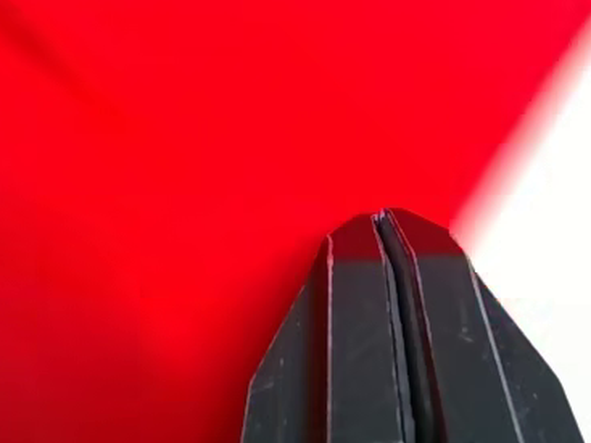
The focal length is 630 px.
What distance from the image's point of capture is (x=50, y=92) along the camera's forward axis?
100 mm

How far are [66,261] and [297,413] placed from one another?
48mm

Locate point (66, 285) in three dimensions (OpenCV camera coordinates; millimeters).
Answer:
(-32, 9, 92)

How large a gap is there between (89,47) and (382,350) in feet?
0.230

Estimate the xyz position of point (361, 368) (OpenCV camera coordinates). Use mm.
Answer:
(7, 14, 63)

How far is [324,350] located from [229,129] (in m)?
0.047

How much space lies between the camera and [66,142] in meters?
0.098

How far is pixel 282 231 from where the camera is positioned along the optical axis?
0.095m

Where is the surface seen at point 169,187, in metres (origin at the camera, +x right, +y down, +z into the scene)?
(-0.019, -0.005, 0.097)

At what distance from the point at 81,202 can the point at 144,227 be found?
0.033ft

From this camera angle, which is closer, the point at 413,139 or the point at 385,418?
the point at 385,418

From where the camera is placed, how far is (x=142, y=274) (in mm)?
93

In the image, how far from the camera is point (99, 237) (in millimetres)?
95

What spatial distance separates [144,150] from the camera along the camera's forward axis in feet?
0.323

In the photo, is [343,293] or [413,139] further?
[413,139]

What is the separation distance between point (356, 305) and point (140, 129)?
0.049 metres

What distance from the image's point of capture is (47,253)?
93mm

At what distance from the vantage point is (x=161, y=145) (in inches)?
3.89

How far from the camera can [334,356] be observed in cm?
6.3

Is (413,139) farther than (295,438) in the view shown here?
Yes
